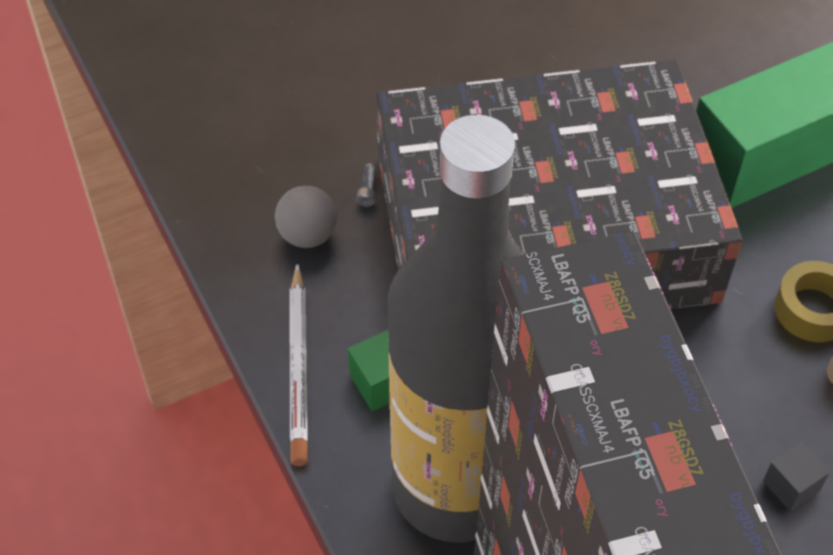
- What distance is point (342, 266) from the camera at in cm? Return JSON.
- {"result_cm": 89.1}
- Find out if the bottle located at (449, 334) is farther than 100 cm from the camera
Return JSON.
- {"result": false}
- What's the z-distance of the ball located at (305, 216) from the camera in cm? Return JSON.
- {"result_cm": 87.0}
- Please compare the bolt located at (367, 187) and point (36, 460) and say which is nearer to the camera. Return JSON.
- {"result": "bolt located at (367, 187)"}
- Between the pencil located at (298, 371) and point (223, 40), what's closest to the camera? Return JSON.
- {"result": "pencil located at (298, 371)"}
